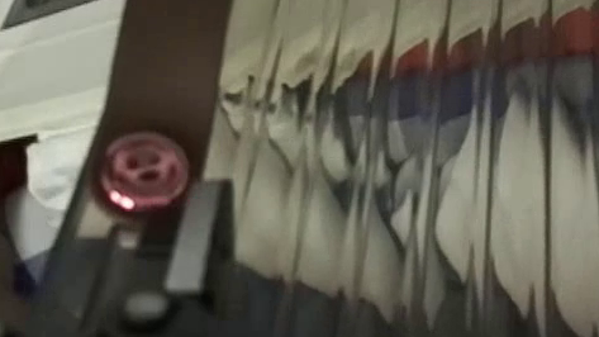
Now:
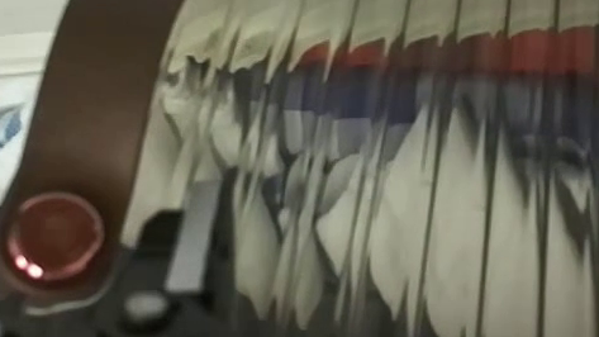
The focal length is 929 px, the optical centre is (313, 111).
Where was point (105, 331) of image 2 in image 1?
on the gripper
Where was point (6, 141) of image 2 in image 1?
hidden
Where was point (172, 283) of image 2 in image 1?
on the gripper
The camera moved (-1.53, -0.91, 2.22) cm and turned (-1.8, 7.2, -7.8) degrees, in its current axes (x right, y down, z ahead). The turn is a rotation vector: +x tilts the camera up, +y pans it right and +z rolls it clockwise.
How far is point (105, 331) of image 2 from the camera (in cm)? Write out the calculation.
Same point in image 1: it moves with the camera, so can't triangulate
Depth ≈ 11.3 cm
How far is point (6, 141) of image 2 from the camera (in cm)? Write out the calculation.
Same point in image 1: hidden, so can't triangulate
Depth ≈ 35.5 cm
